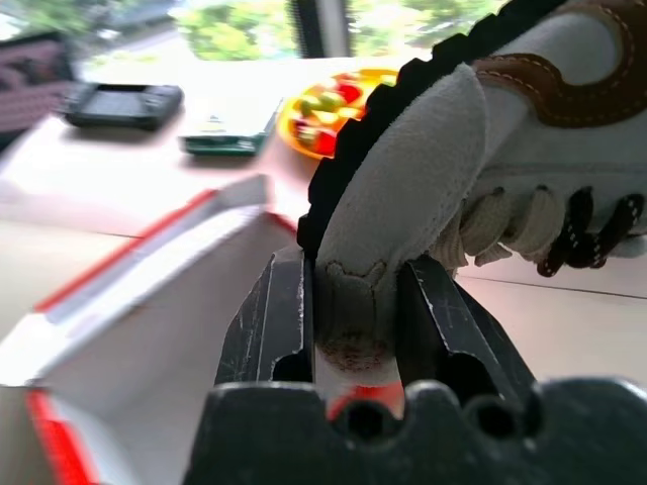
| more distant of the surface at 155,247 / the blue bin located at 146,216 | No blue bin in view |
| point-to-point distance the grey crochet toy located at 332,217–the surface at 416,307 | Not found |
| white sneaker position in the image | 475,151 |
